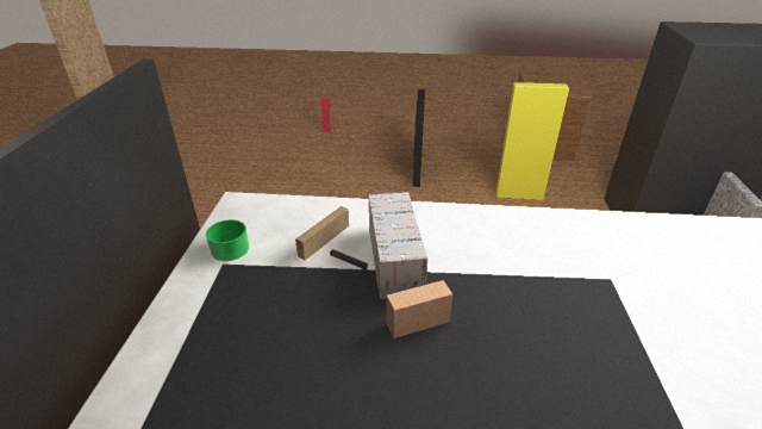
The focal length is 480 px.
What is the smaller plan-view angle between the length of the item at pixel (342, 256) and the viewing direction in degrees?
59 deg
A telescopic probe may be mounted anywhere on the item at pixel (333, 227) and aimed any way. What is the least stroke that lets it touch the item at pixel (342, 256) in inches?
1.0 inches
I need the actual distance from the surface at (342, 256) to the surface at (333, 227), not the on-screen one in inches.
2.8 inches
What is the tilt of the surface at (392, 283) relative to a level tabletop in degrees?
90 deg
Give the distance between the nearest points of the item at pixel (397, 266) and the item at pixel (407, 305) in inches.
1.3 inches
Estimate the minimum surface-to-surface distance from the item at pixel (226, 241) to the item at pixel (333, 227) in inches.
3.7 inches
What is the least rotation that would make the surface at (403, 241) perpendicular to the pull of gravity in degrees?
0 deg
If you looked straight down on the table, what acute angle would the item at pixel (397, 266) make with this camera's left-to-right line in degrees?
84 deg
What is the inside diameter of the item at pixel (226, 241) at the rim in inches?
2.5 inches
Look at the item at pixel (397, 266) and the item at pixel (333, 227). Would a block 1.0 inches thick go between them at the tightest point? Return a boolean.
True
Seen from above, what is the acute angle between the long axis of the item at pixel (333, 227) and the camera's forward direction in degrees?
35 deg
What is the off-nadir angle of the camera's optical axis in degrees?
55 deg
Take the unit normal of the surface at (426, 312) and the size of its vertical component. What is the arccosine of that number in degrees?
90 deg
